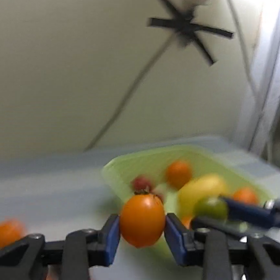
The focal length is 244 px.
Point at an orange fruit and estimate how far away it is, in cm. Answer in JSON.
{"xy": [7, 232], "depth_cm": 20.3}
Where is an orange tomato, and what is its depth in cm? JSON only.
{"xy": [142, 220], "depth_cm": 13.6}
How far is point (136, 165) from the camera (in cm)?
33.3
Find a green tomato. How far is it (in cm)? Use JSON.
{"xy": [211, 209], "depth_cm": 18.4}
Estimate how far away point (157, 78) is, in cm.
46.6
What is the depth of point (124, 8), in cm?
35.9
